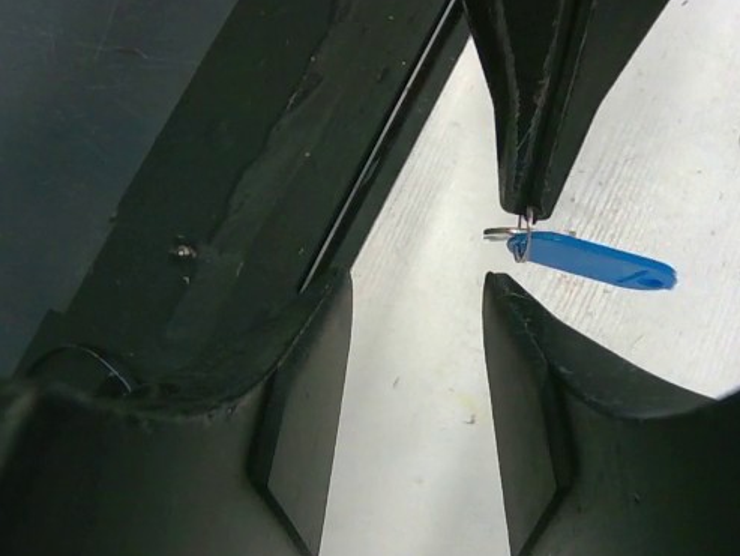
[request] whats the distance gripper tips -> the blue key at pixel (545,244)
(Unit: centimeters) Round it.
[reply] Around 4 cm, I'd say.
